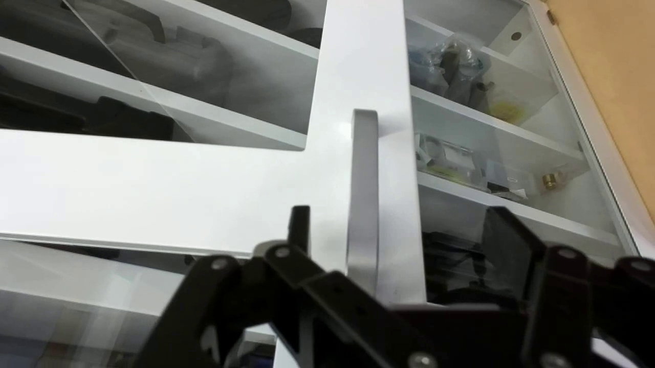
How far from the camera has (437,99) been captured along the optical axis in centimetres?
73.1

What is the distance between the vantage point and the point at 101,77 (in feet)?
1.551

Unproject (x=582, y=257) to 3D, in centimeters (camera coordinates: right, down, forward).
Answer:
(7.9, 2.3, 11.7)

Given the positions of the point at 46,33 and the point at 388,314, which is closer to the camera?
the point at 388,314

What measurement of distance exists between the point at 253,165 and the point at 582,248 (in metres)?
0.733

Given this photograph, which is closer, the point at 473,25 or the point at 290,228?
the point at 290,228

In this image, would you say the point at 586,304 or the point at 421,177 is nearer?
the point at 586,304

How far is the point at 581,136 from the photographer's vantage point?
818mm

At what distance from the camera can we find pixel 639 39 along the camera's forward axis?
845 millimetres

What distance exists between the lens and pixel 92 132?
451 millimetres

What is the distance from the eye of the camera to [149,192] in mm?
194

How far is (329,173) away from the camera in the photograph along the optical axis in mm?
202

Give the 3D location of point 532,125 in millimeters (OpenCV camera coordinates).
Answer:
(549, -162, 1020)

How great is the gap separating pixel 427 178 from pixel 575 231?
31.7cm

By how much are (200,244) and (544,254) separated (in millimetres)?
143

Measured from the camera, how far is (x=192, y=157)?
20.8cm

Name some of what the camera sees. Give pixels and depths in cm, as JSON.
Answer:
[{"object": "long upright handle", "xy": [365, 199], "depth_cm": 16.4}]

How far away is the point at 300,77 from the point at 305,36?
0.744 feet
